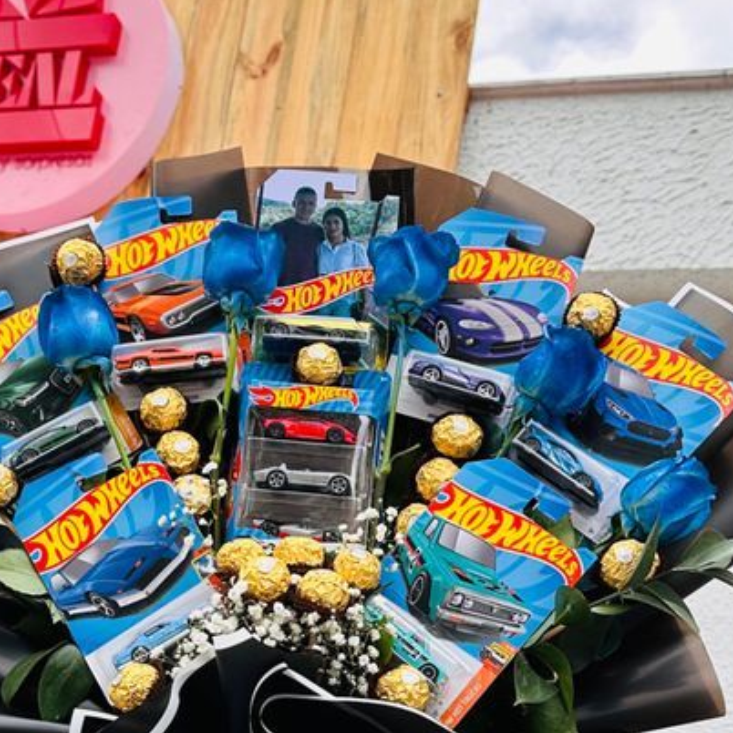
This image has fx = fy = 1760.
estimated 3D distance, the printed photo of couple located at column 323, row 221 to the toy car blister pack located at column 478, row 580 = 286mm
the printed photo of couple located at column 323, row 221 observed depth = 1193mm
depth reading for the spot at pixel column 141, row 320 = 1189mm
depth to the toy car blister pack located at column 478, row 580 = 1074mm
the spot at pixel column 423, row 381 distance to camera = 1153mm
